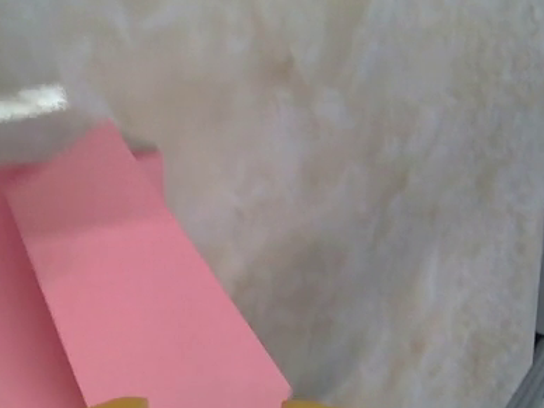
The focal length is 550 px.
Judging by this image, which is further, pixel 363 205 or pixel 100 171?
pixel 363 205

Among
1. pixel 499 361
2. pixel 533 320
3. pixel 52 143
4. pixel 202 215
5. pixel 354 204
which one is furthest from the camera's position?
pixel 533 320

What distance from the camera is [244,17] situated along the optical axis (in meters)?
0.19

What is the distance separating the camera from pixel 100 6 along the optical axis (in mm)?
145

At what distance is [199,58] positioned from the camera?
0.18 m

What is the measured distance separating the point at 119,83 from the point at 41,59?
0.03 metres

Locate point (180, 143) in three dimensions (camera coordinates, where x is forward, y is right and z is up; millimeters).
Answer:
(175, -29, 19)

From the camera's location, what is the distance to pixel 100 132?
150 millimetres

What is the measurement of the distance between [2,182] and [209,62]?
8.0cm

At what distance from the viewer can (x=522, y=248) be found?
1.655ft

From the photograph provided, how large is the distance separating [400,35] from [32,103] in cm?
19.8

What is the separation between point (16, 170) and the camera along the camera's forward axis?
0.432 ft

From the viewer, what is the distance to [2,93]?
0.13 meters

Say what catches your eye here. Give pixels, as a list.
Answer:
- paper (152,303)

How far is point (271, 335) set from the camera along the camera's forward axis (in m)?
0.23

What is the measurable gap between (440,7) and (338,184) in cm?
12.7

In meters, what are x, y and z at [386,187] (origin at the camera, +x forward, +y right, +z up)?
(0.290, 0.057, 0.008)

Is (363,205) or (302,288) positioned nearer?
(302,288)
